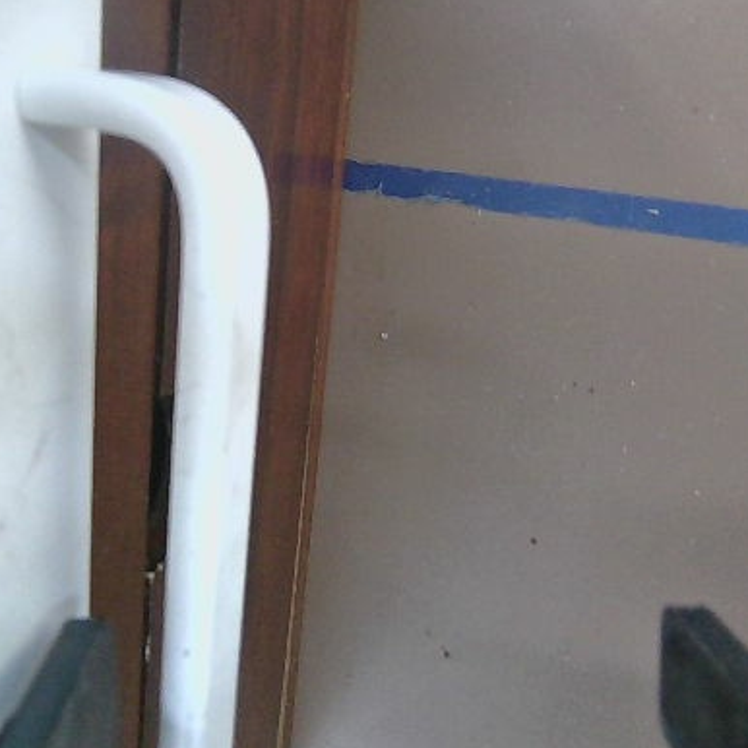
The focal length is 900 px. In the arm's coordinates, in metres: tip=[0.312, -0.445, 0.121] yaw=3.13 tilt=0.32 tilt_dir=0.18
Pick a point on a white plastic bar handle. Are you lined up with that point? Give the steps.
White plastic bar handle: pixel (35, 97)
Spot straight below the gripper: (482, 427)
Offset right in the image ≈ -0.032 m
Offset up in the image ≈ 0.091 m
Image right, in the arm's axes = (cos(yaw), sin(yaw)) = (cos(3.13), sin(3.13)) = (-1.000, 0.012)
Image up, in the arm's axes = (-sin(yaw), cos(yaw)) = (-0.012, -1.000)
Move = offset right × image right + offset up × image up = -0.032 × (-1.000, 0.012) + 0.091 × (-0.012, -1.000) = (0.031, -0.091) m
Goal = tip + move = (0.312, -0.445) + (0.031, -0.091) = (0.343, -0.536) m
Distance to move = √(0.031² + (-0.091)²) = 0.096 m
Lined up (within 0.02 m)? 0.096 ≥ 0.02, so no
